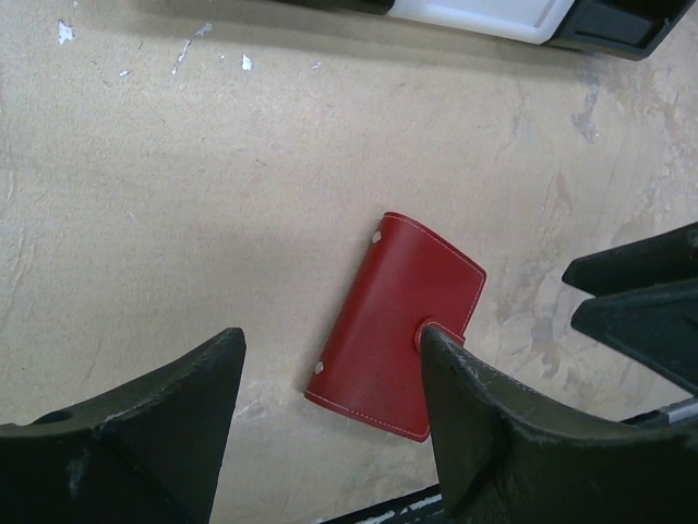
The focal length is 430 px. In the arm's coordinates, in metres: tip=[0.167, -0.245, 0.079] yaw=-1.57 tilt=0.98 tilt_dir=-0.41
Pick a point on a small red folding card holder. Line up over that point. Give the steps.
Small red folding card holder: pixel (416, 281)
Spot straight below the gripper: (266, 321)
Offset right in the image ≈ 0.072 m
Offset up in the image ≈ 0.020 m
Image right, in the arm's axes = (cos(yaw), sin(yaw)) = (cos(-1.57), sin(-1.57)) = (0.001, -1.000)
Image up, in the arm's axes = (-sin(yaw), cos(yaw)) = (1.000, 0.001)
Move = offset right * image right + offset up * image up = 0.072 * (0.001, -1.000) + 0.020 * (1.000, 0.001) = (0.020, -0.072) m
Goal = tip + move = (0.167, -0.245) + (0.020, -0.072) = (0.187, -0.317) m
Distance to move = sqrt(0.020^2 + (-0.072)^2) = 0.075 m
Lined up already (within 0.02 m)? 0.075 >= 0.02, so no
